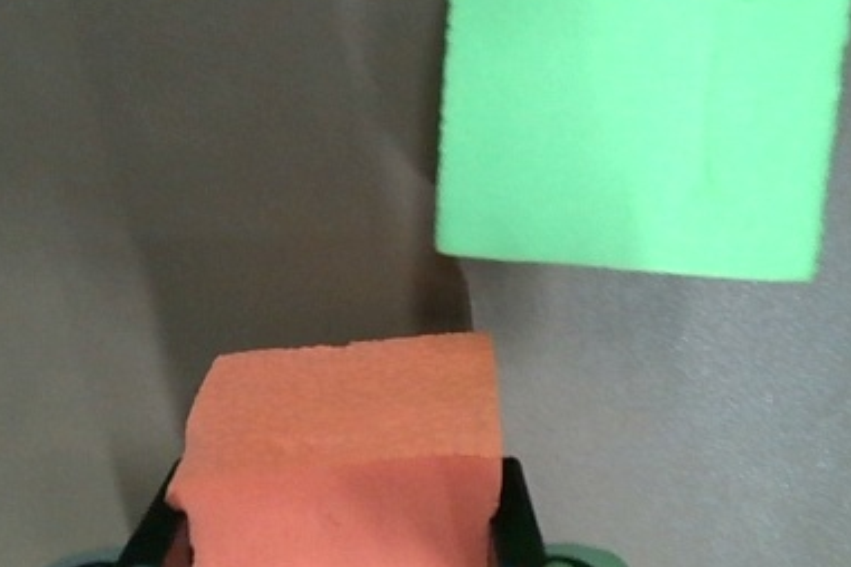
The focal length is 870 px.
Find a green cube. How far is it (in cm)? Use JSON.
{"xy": [646, 72], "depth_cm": 12.9}
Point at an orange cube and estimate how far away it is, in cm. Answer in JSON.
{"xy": [338, 505], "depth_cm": 13.3}
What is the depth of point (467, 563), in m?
0.134
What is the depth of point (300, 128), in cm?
19.4
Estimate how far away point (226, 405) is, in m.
0.153
